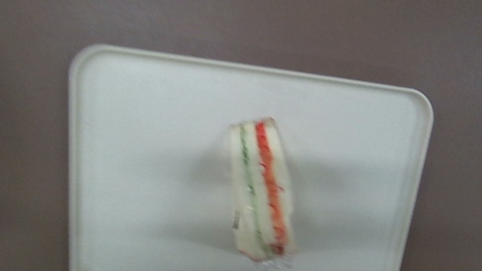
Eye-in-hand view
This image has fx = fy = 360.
(1) If this photo were printed and then turned round through a half circle, which side would the cream tray @ 146,126 be on, left or right?
Solution: Right
(2) If the left arm grips the sandwich across its width and the right arm grips the cream tray @ 146,126 the same way, which arm's gripper is open narrower, right arm or left arm?
Solution: Left arm
(3) Which of the cream tray @ 146,126 or the sandwich would a compact lightbox less easily hold for photographing?
Solution: The cream tray
